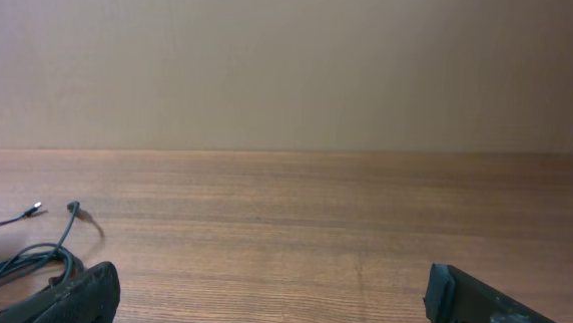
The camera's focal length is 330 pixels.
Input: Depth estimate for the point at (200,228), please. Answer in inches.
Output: That's 16.5 in.
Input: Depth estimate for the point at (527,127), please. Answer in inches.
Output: That's 23.8 in.
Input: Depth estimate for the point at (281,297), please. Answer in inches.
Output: That's 12.6 in.
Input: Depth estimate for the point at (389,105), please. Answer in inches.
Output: That's 23.4 in.
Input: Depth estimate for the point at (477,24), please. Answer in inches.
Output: That's 20.8 in.
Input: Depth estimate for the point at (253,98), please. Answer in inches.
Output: That's 23.5 in.
